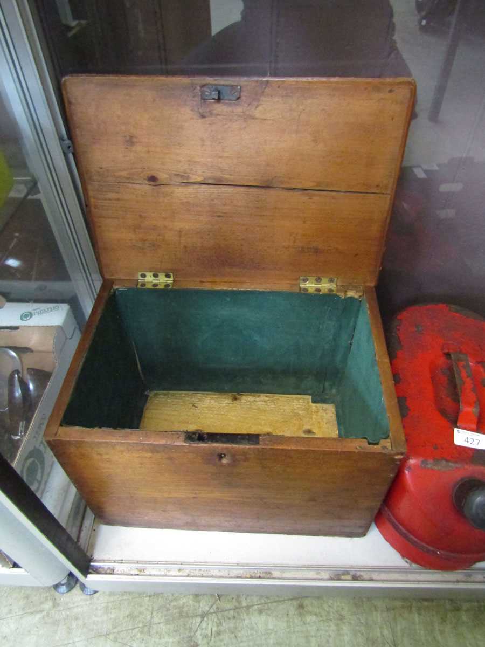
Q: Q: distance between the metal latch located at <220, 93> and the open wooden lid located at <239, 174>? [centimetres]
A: Approx. 11.1 cm.
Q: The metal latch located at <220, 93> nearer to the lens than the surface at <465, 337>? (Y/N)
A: Y.
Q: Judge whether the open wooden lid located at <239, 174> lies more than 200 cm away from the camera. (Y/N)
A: N.
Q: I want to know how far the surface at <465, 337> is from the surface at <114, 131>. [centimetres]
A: Approx. 58.8 cm.
